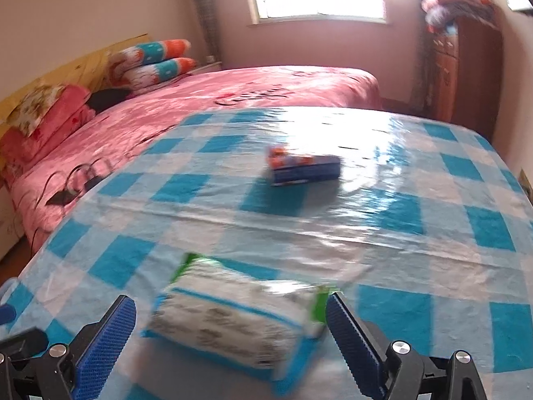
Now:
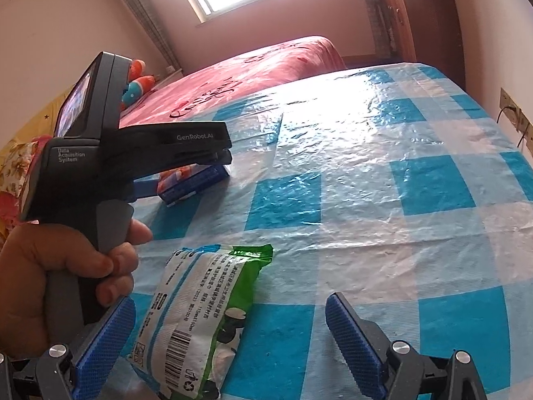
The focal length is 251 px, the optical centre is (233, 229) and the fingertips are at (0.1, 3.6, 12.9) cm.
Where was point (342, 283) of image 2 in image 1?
[447, 282]
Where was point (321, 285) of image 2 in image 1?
[434, 281]
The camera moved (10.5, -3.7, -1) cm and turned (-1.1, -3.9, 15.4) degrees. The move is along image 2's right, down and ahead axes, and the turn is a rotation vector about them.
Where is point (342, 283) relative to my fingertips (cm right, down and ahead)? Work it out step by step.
Match in image 1: (447, 282)
Lens distortion: too large to triangulate
Estimated depth ≈ 12.6 cm
Right of the camera ≈ 6.0 cm
Down from the camera ≈ 3.0 cm
Offset = (right, down, depth) − fingertips = (6.0, 3.0, 12.6) − (0.1, 3.6, 12.9) = (5.9, -0.6, -0.3) cm
Would the fingertips close on that exact spot? no
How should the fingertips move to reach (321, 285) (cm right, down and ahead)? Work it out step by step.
Match in image 1: (434, 281)
Lens distortion: too large to triangulate
Estimated depth ≈ 13.1 cm
Right of the camera ≈ 4.9 cm
Down from the camera ≈ 3.1 cm
Offset = (right, down, depth) − fingertips = (4.9, 3.1, 13.1) − (0.1, 3.6, 12.9) = (4.8, -0.5, 0.2) cm
Would the fingertips close on that exact spot? maybe
